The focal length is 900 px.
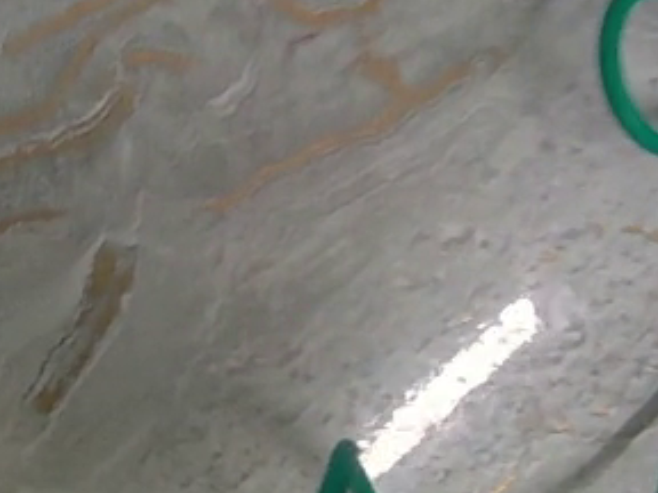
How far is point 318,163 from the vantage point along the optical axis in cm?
12.2

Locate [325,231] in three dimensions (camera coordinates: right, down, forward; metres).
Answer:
(-0.001, -0.002, 0.123)

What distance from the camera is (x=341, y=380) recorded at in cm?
12.5

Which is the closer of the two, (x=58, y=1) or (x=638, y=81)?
(x=58, y=1)

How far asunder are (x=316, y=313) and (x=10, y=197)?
0.04m

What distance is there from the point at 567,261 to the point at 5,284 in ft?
0.26

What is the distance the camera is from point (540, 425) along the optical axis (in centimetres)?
13.6

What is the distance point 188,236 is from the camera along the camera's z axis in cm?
11.7

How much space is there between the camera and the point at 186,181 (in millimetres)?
117

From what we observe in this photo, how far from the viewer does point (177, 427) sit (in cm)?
11.8

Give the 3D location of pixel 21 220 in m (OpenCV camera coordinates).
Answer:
(-0.039, -0.003, 0.111)

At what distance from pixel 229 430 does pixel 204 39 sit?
5.2cm

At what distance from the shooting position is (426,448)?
13.0 centimetres

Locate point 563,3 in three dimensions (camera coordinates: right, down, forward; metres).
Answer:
(0.034, -0.035, 0.132)

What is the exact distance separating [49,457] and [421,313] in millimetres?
55

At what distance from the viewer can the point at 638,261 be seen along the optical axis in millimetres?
139

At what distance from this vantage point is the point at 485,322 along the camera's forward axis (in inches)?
5.18

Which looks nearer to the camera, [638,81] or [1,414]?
[1,414]

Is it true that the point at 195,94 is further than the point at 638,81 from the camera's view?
No

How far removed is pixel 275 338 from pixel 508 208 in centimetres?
3.9
